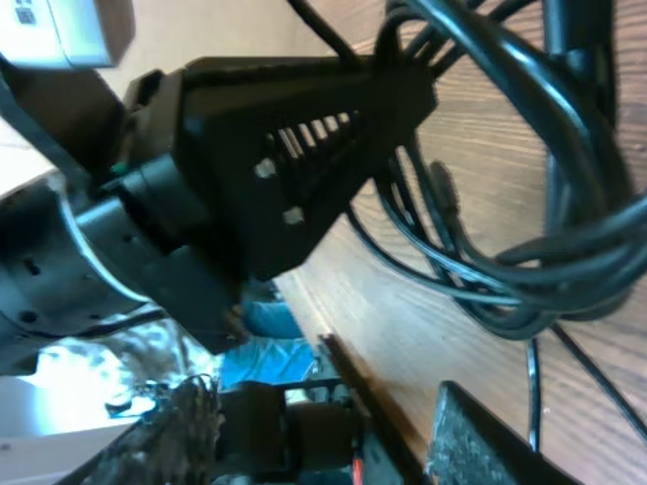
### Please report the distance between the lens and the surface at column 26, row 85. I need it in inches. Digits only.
4

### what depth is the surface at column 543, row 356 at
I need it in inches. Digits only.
10

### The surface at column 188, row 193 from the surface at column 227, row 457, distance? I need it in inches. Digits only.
12

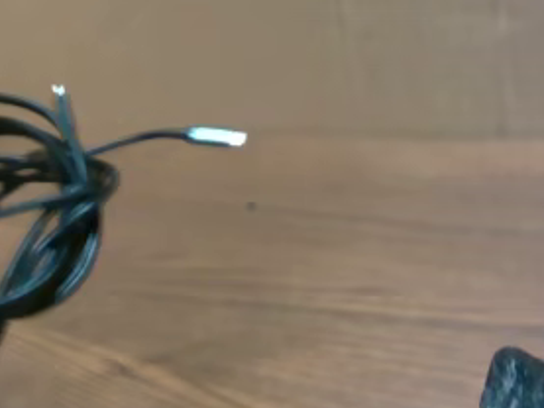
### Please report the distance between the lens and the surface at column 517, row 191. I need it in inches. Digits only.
22

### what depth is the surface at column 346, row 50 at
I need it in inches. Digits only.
26

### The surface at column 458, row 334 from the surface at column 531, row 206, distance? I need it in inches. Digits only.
6

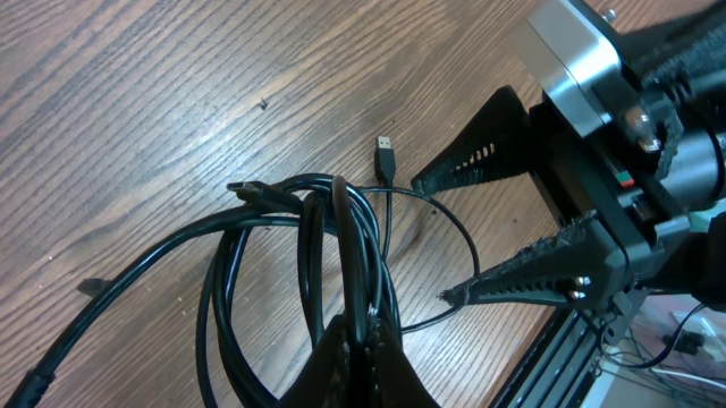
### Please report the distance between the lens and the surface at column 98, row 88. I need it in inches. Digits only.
10

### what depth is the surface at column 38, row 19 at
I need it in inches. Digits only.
10

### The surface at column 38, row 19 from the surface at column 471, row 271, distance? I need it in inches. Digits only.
16

